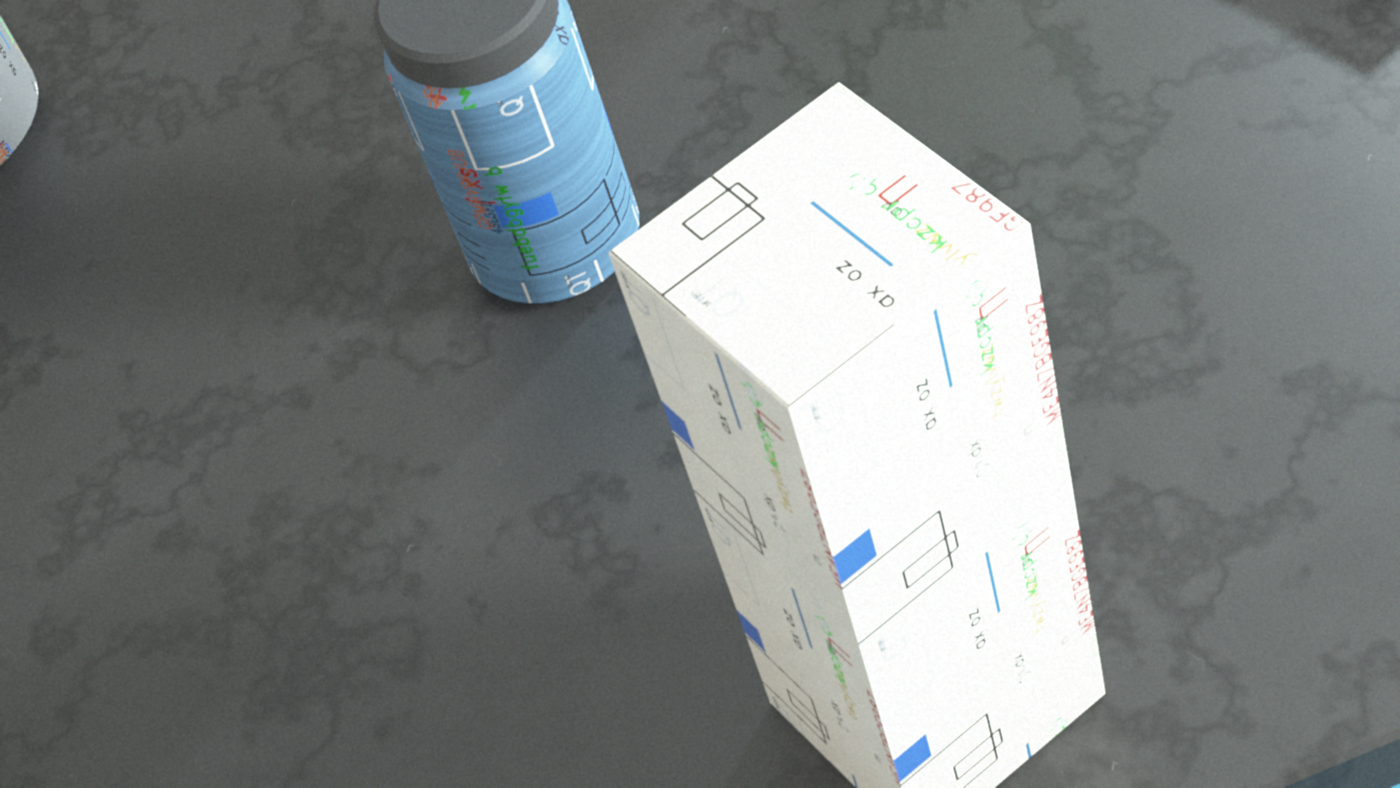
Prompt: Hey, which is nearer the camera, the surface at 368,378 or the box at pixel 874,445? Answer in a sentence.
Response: Comparing the surface at 368,378 and the box at pixel 874,445, the smaller distance from the camera belongs to the box at pixel 874,445.

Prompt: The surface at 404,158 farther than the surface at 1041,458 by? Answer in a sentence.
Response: The surface at 404,158 sits deeper in the scene than the surface at 1041,458, by 0.290 m.

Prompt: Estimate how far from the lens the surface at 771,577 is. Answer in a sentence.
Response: The surface at 771,577 appears at a camera distance of 0.662 m.

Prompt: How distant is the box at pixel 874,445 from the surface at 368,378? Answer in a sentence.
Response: Going straight from the surface at 368,378 to the box at pixel 874,445 covers 0.319 m.

